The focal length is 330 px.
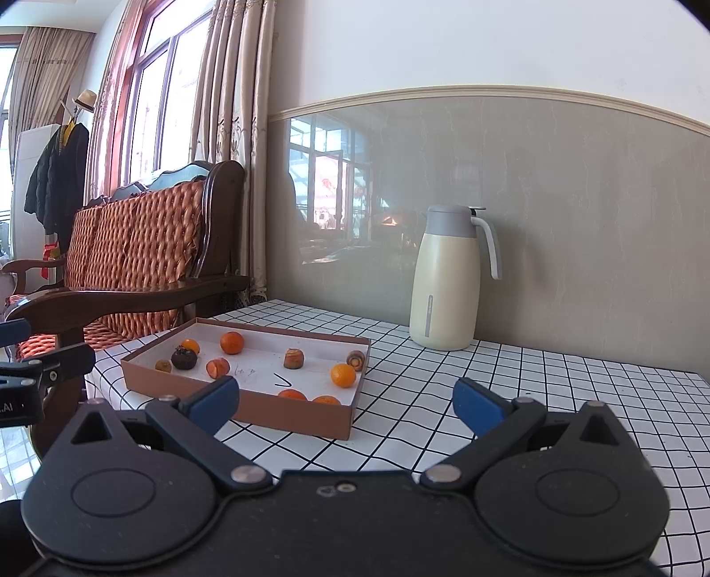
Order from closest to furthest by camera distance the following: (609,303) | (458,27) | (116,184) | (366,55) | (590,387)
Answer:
(590,387) < (609,303) < (458,27) < (366,55) < (116,184)

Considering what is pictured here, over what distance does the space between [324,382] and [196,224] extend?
633 mm

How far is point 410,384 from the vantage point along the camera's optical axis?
19.35 inches

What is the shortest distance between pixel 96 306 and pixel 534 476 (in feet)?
2.41

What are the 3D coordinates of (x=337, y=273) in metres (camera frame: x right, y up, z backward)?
(-0.023, 0.078, -0.882)

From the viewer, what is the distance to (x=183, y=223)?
0.88 metres

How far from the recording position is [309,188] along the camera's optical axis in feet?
2.89

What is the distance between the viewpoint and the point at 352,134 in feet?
2.58

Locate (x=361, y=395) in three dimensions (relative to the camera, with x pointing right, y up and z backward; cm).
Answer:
(2.2, -13.1, -45.9)

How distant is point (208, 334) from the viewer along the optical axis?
58.9 cm

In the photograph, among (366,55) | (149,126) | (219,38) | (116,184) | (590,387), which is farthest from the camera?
(116,184)

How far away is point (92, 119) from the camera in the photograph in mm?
1565

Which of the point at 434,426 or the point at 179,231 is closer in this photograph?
the point at 434,426

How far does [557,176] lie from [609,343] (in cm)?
37.9

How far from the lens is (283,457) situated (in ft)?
1.04

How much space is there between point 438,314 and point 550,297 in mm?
270

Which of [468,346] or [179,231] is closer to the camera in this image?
[468,346]

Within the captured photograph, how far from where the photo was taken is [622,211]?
498 mm

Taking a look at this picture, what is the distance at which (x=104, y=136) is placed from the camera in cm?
151.7

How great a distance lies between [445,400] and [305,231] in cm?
63.0

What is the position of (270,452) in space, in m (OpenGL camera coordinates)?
(-0.081, -0.160, -0.323)

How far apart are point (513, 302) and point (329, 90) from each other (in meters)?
0.75

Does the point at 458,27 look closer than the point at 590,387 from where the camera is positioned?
No
